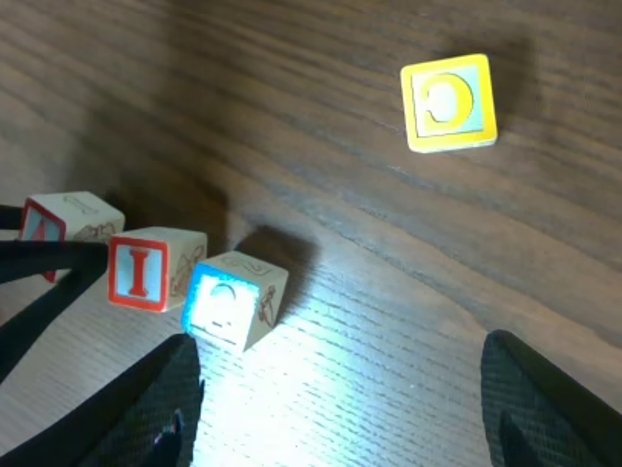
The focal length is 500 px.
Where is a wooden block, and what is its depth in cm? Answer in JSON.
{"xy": [232, 313], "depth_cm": 19.3}
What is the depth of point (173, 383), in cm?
8.1
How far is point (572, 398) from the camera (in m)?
0.067
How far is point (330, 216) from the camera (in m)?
0.213
